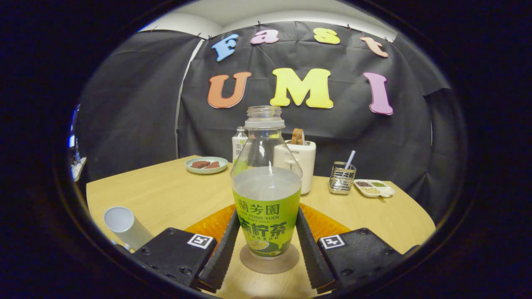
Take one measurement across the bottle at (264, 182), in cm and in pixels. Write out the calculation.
True span ≈ 5.5 cm
Endpoints: (232, 182), (301, 182)
Apparent span = 301 - 232 = 69 px
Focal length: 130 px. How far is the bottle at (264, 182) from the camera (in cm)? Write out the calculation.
Depth = focal length · true span / apparent span = 130 · 5.5 / 69 = 10.4 cm
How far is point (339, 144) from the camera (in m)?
0.585
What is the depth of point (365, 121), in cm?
51.6
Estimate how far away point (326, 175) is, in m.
0.625
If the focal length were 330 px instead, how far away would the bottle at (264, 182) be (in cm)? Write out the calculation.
Depth = focal length · true span / apparent span = 330 · 5.5 / 69 = 26.3 cm
